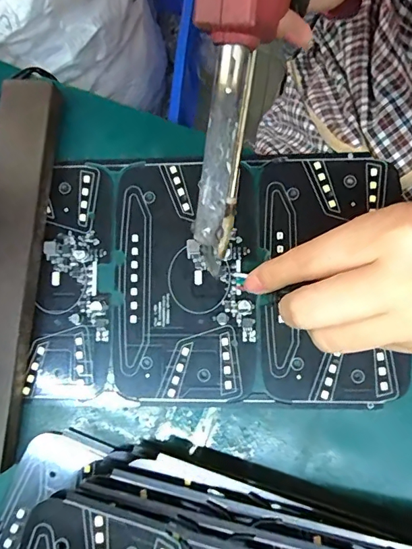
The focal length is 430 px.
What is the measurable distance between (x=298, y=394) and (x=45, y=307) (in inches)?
5.72

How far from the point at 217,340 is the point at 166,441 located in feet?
0.195

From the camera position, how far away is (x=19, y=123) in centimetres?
23.8

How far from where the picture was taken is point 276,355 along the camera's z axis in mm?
230

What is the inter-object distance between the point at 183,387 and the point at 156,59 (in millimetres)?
744

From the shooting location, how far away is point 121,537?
186mm

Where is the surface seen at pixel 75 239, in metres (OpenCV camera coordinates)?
(-0.074, -0.020, 0.244)

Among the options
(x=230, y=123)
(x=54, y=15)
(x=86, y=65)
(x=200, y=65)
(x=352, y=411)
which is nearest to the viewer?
(x=230, y=123)

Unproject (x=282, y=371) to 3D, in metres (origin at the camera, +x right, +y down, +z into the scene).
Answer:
(0.040, 0.051, 0.228)

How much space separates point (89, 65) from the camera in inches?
25.20

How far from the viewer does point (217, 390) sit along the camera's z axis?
9.06 inches

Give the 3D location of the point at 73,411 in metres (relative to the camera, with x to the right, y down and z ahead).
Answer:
(-0.072, 0.075, 0.235)

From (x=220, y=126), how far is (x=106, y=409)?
157 mm

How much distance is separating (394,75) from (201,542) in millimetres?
323

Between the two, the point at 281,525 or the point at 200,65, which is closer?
the point at 281,525

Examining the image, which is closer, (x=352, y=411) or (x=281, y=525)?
(x=281, y=525)

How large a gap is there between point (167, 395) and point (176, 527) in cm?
6.4

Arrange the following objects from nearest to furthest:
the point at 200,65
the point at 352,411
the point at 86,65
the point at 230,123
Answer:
the point at 230,123 → the point at 352,411 → the point at 86,65 → the point at 200,65

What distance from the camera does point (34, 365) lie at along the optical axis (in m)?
0.237

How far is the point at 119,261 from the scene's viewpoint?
24.1 cm

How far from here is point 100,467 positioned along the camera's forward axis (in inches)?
8.87

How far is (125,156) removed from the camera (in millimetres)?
251

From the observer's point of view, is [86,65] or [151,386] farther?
[86,65]
